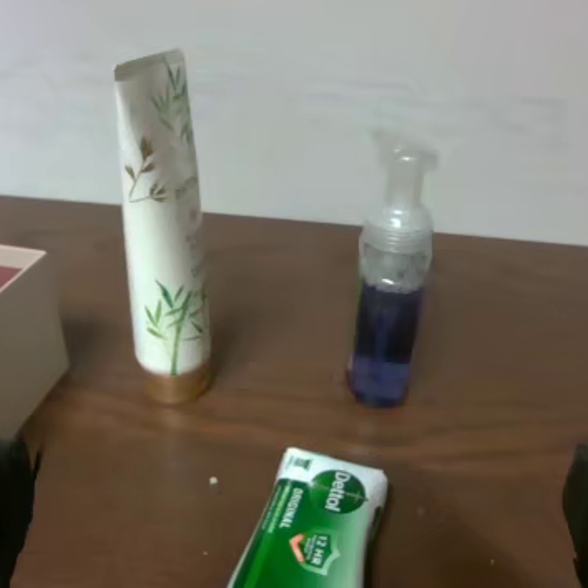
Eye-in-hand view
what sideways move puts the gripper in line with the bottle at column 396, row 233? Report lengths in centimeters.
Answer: 6 cm right.
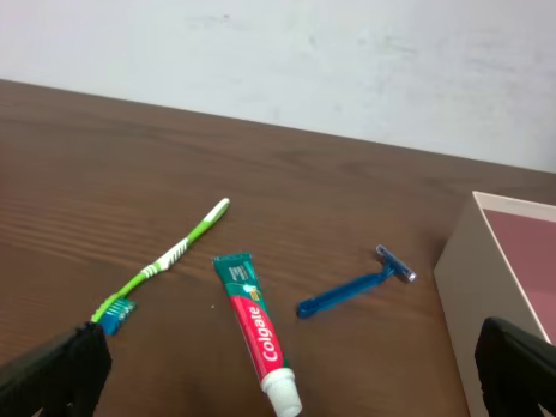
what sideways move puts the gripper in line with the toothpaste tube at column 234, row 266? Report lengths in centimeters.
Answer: 4 cm left.
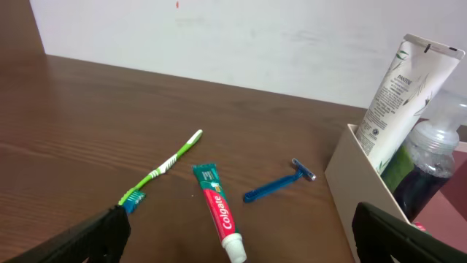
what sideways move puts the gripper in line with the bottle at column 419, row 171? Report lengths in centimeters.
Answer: 20 cm right.
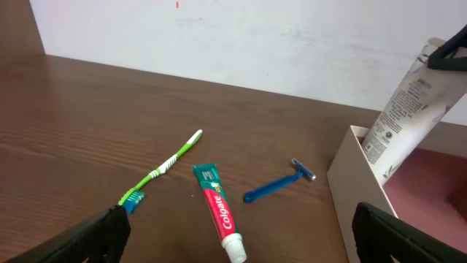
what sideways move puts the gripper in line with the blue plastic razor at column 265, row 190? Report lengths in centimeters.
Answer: 4 cm right.
